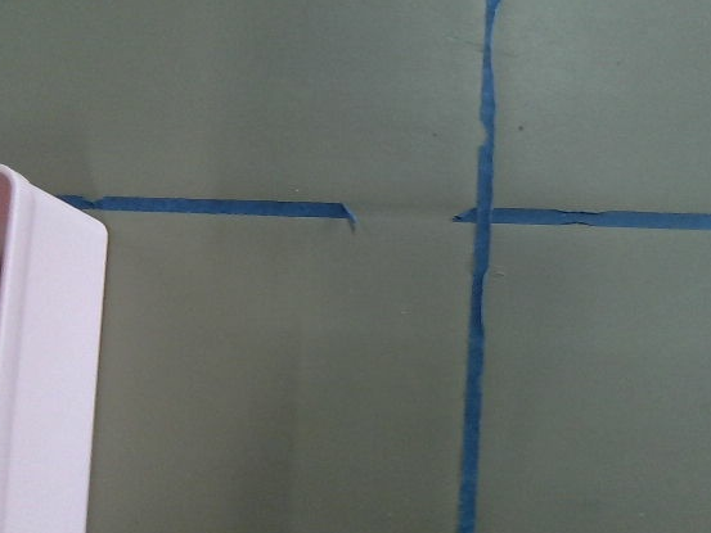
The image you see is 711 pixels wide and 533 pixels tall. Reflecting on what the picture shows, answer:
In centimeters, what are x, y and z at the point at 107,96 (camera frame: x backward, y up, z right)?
(-42.4, 12.0, -17.5)

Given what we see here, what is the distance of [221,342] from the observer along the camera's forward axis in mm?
391

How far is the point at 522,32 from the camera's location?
0.39 meters

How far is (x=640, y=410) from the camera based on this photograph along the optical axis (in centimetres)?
35.1

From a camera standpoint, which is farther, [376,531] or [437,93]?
[437,93]

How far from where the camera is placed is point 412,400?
36.9cm

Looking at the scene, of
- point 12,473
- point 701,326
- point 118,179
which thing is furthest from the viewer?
point 118,179

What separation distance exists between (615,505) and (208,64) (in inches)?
15.21

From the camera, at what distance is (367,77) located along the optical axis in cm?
39.9

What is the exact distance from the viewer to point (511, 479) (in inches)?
14.01

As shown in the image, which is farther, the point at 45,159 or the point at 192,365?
the point at 45,159

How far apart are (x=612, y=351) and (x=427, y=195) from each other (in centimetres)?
14.9

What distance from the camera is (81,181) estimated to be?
1.372 ft

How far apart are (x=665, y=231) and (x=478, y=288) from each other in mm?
119

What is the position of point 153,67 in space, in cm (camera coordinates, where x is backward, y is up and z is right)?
(-42.2, 14.1, -14.2)

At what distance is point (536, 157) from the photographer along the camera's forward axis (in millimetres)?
377

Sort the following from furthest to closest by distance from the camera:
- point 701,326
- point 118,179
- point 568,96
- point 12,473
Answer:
point 118,179 > point 568,96 > point 701,326 > point 12,473

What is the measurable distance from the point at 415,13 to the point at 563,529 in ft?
1.12

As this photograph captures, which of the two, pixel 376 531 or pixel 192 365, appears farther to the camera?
pixel 192 365

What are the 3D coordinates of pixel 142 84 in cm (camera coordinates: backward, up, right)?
(-42.2, 12.9, -15.0)

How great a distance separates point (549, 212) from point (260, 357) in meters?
0.21

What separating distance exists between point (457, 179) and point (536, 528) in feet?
0.72

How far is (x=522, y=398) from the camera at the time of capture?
36.1 cm
